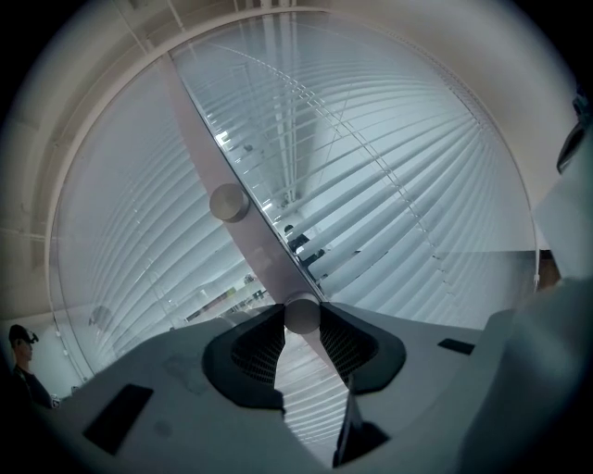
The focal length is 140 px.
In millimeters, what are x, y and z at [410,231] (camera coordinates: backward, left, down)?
(-140, -131, -5)

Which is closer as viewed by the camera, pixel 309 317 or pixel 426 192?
pixel 309 317

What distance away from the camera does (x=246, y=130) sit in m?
0.14

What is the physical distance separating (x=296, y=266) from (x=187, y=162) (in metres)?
0.17

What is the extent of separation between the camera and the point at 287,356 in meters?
0.11

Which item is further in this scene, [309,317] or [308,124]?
[308,124]

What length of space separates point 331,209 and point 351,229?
2.8cm

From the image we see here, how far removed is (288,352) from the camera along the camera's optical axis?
111 mm

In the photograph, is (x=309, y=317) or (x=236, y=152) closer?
(x=309, y=317)

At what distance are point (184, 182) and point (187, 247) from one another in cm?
7.1

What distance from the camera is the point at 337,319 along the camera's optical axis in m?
0.07

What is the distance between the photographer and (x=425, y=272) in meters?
0.13

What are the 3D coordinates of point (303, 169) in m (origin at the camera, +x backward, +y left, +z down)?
(-0.136, -0.005, -0.069)

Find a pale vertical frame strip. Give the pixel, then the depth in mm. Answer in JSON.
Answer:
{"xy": [218, 156], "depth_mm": 121}

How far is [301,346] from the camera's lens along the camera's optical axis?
4.34 inches

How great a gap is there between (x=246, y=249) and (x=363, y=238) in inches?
4.36

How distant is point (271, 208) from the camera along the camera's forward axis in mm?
127

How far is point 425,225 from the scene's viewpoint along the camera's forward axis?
14.1 cm
